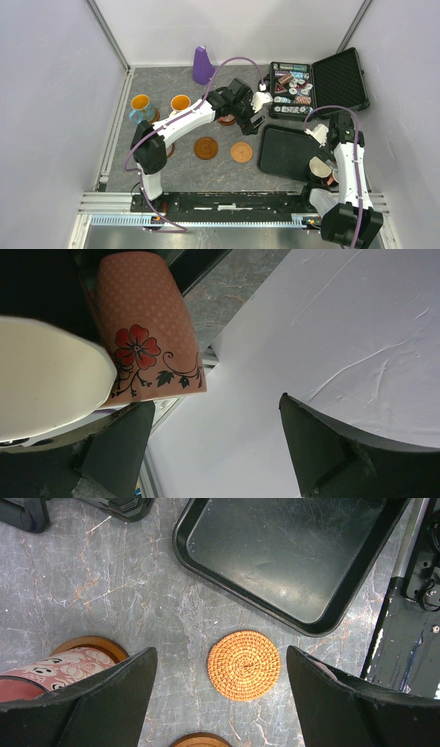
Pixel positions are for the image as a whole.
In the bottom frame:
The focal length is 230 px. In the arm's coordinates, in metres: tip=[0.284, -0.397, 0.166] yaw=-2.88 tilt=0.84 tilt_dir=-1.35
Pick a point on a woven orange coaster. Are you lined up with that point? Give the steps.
Woven orange coaster: at (243, 664)
Going straight down, the gripper lands at: (215, 631)
Offset right in the image ≈ 0.037 m
Offset up in the image ≈ -0.044 m
Image right, in the arm's axes = (cos(yaw), sin(yaw)) = (cos(-2.88), sin(-2.88)) = (-0.966, -0.259)
Image up, in the arm's axes = (-sin(yaw), cos(yaw)) = (0.259, -0.966)
Move = offset right × image right + offset up × image up = 0.037 × (-0.966, -0.259) + (-0.044) × (0.259, -0.966) = (-0.047, 0.033) m
Target = tip + move = (0.284, -0.397) + (-0.047, 0.033) = (0.237, -0.364) m
Distance to move = √((-0.047)² + 0.033²) = 0.057 m
Lined up (within 0.02 m)? 0.057 ≥ 0.02, so no
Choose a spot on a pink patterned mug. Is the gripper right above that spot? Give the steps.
Pink patterned mug: at (58, 669)
Going straight down, the gripper lands at: (215, 631)
Offset right in the image ≈ -0.142 m
Offset up in the image ≈ -0.023 m
Image right, in the arm's axes = (cos(yaw), sin(yaw)) = (cos(-2.88), sin(-2.88)) = (-0.966, -0.259)
Image up, in the arm's axes = (-sin(yaw), cos(yaw)) = (0.259, -0.966)
Move = offset right × image right + offset up × image up = -0.142 × (-0.966, -0.259) + (-0.023) × (0.259, -0.966) = (0.131, 0.059) m
Target = tip + move = (0.284, -0.397) + (0.131, 0.059) = (0.415, -0.338) m
Distance to move = √(0.131² + 0.059²) = 0.144 m
Lined up (within 0.02 m)? 0.144 ≥ 0.02, so no
